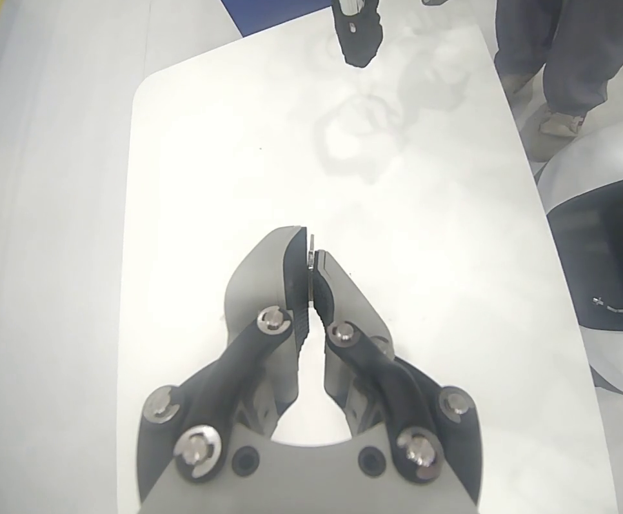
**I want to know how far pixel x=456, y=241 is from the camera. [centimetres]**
36.3 cm.

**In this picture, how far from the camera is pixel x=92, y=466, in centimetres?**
121.3 cm.

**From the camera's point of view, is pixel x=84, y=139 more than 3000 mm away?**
Nope.

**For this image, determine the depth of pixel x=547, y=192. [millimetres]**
661 mm.

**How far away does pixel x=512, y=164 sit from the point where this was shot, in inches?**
14.2 in.

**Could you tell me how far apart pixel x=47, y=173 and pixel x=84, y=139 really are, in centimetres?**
30.1 cm.

